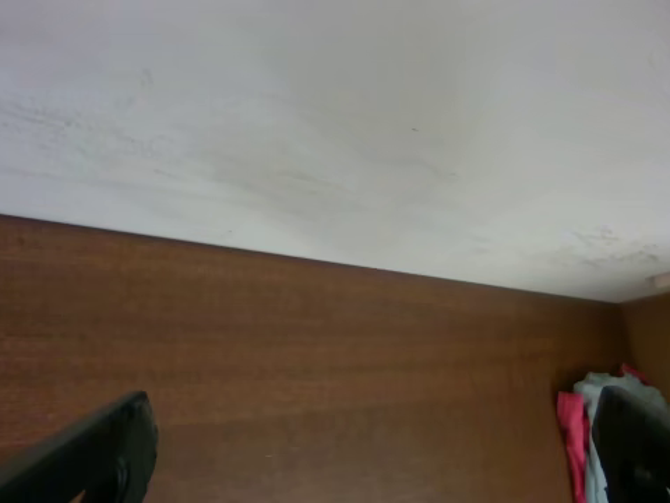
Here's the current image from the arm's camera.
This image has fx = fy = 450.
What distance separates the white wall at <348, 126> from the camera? about 10.2in
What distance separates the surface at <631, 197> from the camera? about 15.0in
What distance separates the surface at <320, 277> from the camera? about 18.9in
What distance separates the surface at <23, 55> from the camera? about 7.9in
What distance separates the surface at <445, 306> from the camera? about 23.0in
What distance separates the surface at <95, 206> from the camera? about 13.1in
